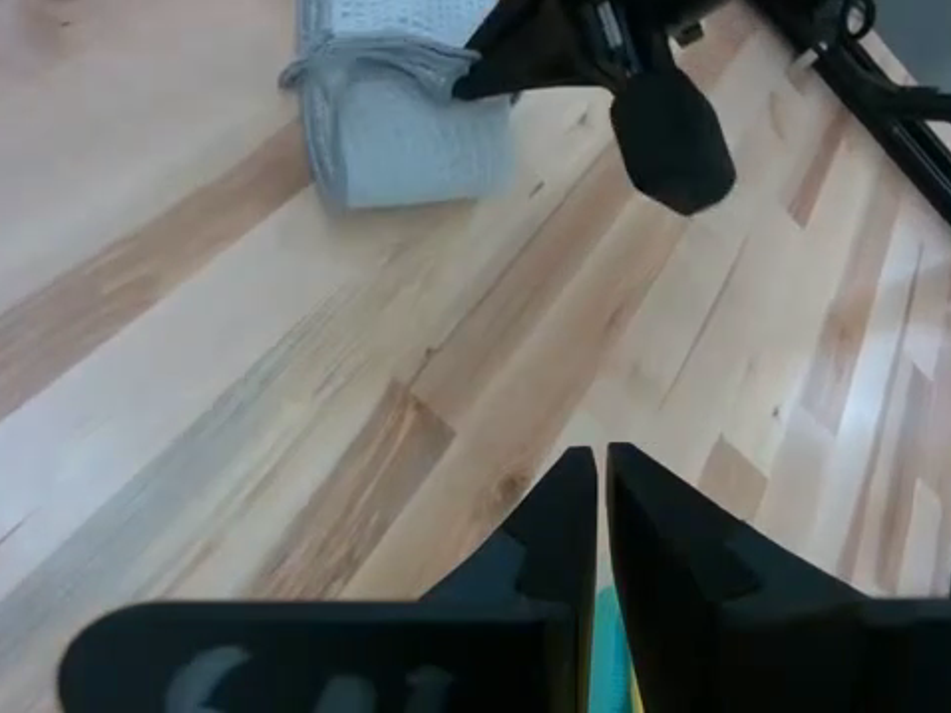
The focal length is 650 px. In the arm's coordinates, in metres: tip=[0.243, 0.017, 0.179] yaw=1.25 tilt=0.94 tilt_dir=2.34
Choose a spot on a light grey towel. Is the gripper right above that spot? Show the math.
Light grey towel: at (408, 146)
Going straight down, the gripper lands at: (312, 583)
Gap right in the picture ≈ 0.007 m
Gap up in the picture ≈ 0.200 m
Picture right, in the arm's axes = (cos(yaw), sin(yaw)) = (cos(1.25), sin(1.25)) = (0.315, 0.949)
Picture up, in the arm's axes = (-sin(yaw), cos(yaw)) = (-0.949, 0.315)
Move = gap right × picture right + gap up × picture up = 0.007 × (0.315, 0.949) + 0.200 × (-0.949, 0.315) = (-0.188, 0.070) m
New position = tip + move = (0.243, 0.017) + (-0.188, 0.070) = (0.055, 0.087) m
Length of the move = √((-0.188)² + 0.070²) = 0.201 m
Lined up (within 0.02 m)? 0.201 ≥ 0.02, so no
